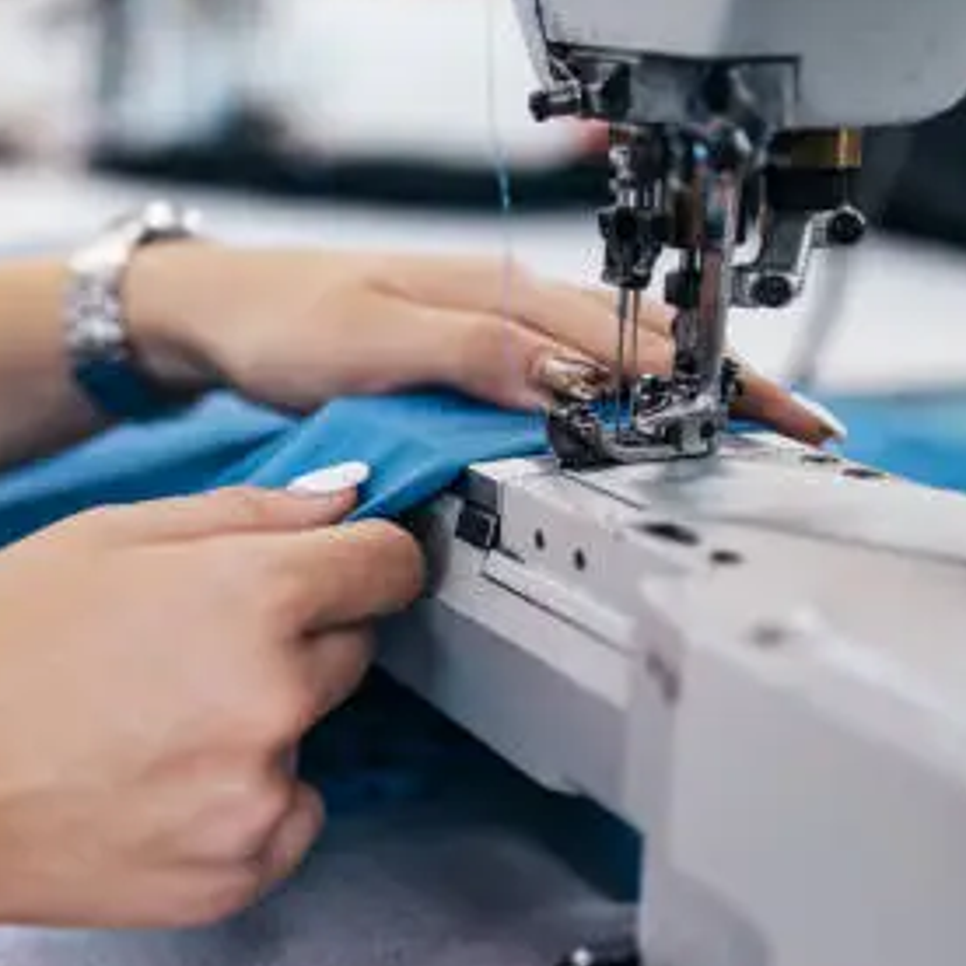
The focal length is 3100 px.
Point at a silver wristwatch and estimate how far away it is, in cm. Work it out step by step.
Position in the image: (110, 316)
Edges: (103, 411), (134, 211)
Size in pixels = sqrt((134 - 103)**2 + (411 - 211)**2) = 202 px
Real size ~ 5.4 cm
Distance from the camera = focal length * real size / size in pixels = 3100 * 5.4 / 202 = 82.9 cm
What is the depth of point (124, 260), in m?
0.836
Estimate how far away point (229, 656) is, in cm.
59.8
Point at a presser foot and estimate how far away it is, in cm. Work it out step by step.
Position in the image: (645, 425)
Edges: (551, 446), (736, 393)
Size in pixels = sqrt((736 - 551)**2 + (446 - 393)**2) = 192 px
Real size ~ 4.1 cm
Distance from the camera = focal length * real size / size in pixels = 3100 * 4.1 / 192 = 66.2 cm
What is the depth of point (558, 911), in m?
0.672
